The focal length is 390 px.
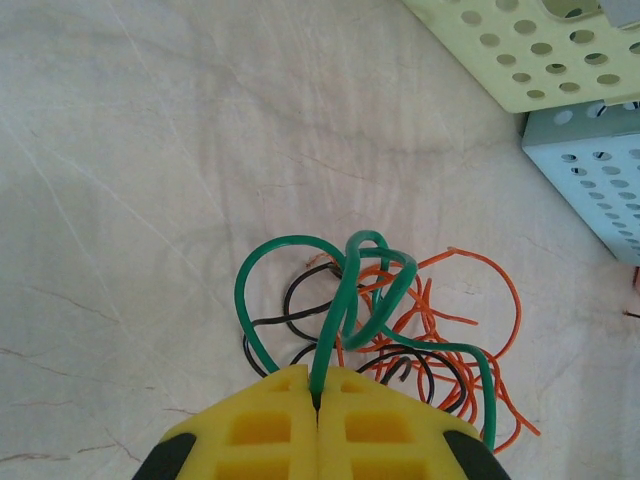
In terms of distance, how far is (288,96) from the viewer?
0.462 ft

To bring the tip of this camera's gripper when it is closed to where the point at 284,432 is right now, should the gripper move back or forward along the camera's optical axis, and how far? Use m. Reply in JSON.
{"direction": "back", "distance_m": 0.021}

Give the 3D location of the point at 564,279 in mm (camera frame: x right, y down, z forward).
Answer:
(174, 27, 271)

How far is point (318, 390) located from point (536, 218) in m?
0.222

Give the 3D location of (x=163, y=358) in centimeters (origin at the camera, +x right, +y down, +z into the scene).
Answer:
(-4.7, 3.6, 12.1)

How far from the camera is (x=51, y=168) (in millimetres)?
102

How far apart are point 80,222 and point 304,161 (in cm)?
7.6

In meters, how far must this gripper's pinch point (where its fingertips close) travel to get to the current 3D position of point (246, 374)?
0.052

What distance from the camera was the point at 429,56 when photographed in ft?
0.597

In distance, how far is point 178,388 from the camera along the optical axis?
0.123 m

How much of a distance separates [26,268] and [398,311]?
0.457 ft

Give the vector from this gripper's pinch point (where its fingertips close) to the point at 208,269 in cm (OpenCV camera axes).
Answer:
(-3.5, -2.6, 3.4)

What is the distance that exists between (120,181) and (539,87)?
0.188 meters

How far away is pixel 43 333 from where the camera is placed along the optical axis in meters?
0.103

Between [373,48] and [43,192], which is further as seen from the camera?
[373,48]

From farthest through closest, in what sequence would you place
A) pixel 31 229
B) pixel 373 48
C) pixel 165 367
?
pixel 373 48 > pixel 165 367 > pixel 31 229

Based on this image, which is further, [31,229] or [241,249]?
[241,249]

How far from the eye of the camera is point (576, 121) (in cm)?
19.9

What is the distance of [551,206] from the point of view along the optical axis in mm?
256

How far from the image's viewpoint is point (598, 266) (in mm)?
304

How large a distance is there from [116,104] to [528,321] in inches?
9.88

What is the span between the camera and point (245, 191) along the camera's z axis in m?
0.133

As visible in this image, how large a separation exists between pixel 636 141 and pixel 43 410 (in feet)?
0.821

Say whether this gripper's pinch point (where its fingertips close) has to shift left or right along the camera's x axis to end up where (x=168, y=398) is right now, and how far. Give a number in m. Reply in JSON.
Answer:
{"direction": "left", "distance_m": 0.046}

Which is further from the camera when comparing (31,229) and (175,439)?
(31,229)

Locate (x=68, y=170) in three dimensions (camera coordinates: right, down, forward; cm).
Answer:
(-6.6, -1.9, 10.4)

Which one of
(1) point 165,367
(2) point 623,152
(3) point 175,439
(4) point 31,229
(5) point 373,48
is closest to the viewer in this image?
(3) point 175,439
